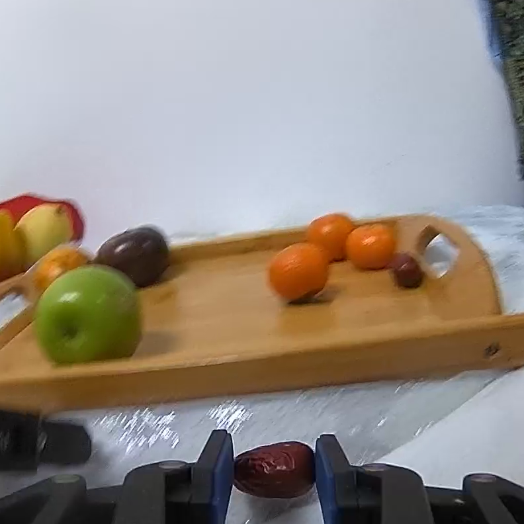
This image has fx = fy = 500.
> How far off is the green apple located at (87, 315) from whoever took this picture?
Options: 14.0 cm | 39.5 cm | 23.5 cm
23.5 cm
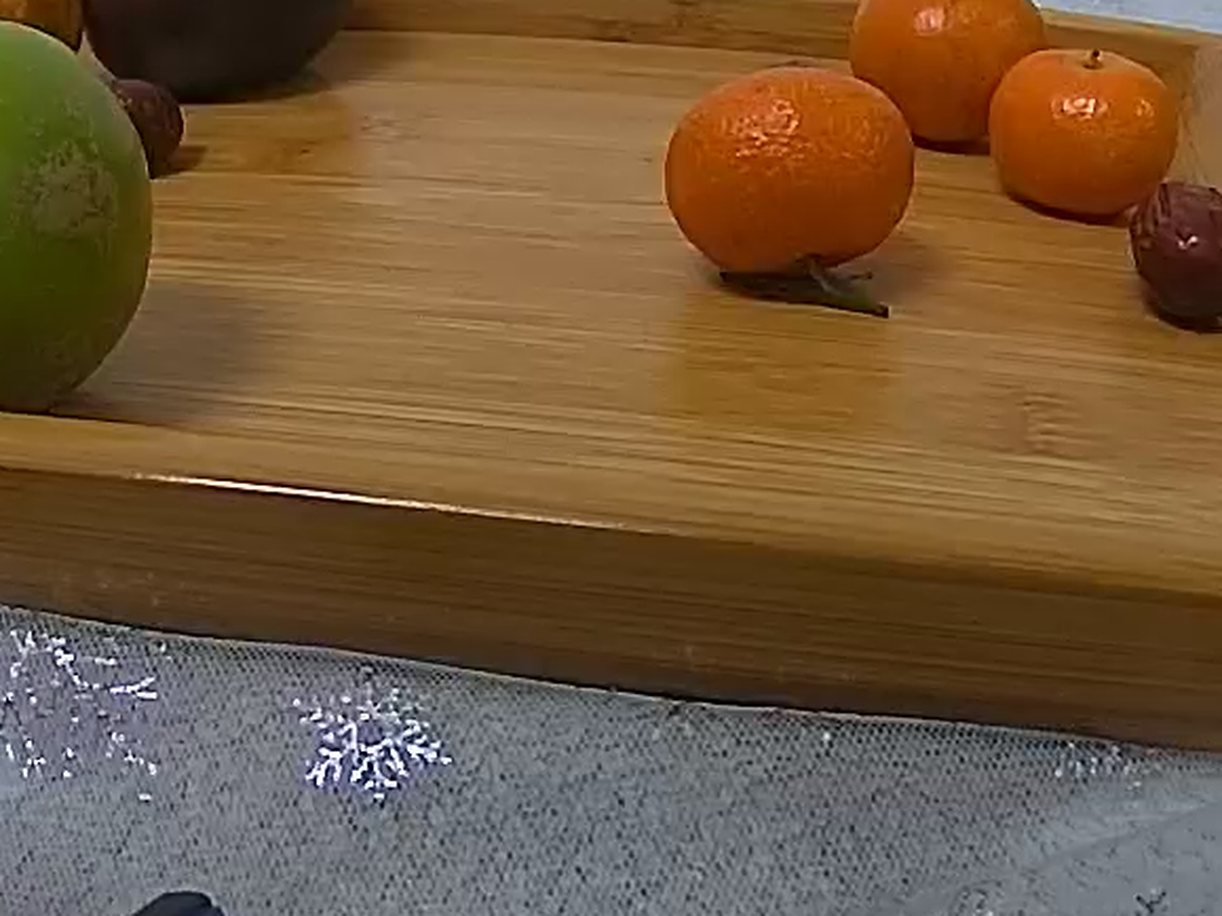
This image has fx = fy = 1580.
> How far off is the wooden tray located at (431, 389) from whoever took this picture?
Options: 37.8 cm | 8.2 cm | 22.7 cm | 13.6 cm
22.7 cm
